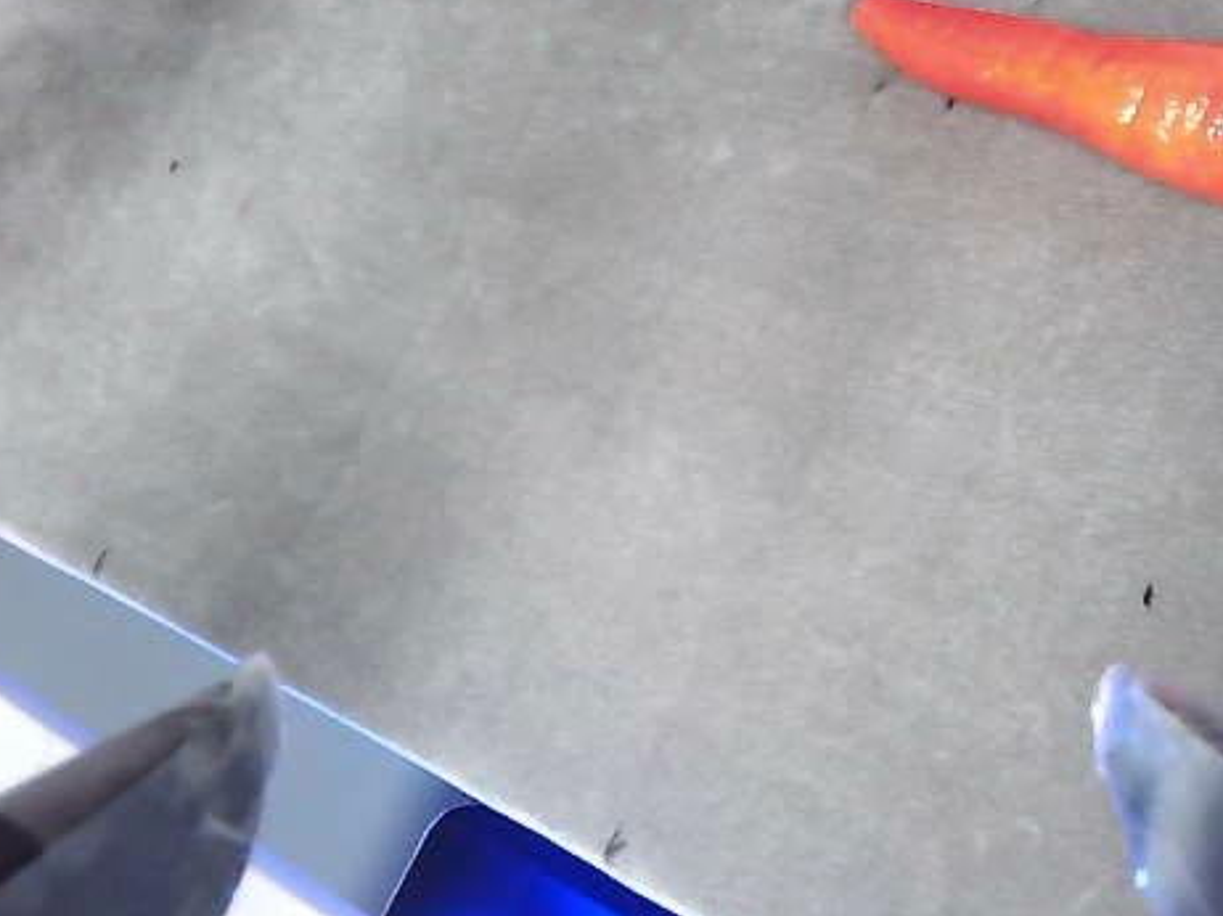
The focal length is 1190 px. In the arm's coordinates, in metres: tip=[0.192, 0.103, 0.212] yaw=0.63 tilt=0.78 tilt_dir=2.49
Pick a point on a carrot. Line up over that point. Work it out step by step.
Carrot: pixel (1076, 80)
Spot straight below the gripper: (896, 837)
Offset right in the image: about 0.064 m
Offset up in the image: about 0.198 m
Image right, in the arm's axes = (cos(yaw), sin(yaw)) = (cos(0.63), sin(0.63)) = (0.808, 0.589)
Image up, in the arm's axes = (-sin(yaw), cos(yaw)) = (-0.589, 0.808)
Move = offset right * image right + offset up * image up = 0.064 * (0.808, 0.589) + 0.198 * (-0.589, 0.808) = (-0.065, 0.198) m
Target = tip + move = (0.192, 0.103) + (-0.065, 0.198) = (0.127, 0.301) m
Distance to move = sqrt((-0.065)^2 + 0.198^2) = 0.208 m
Lined up already (within 0.02 m)? 0.208 >= 0.02, so no
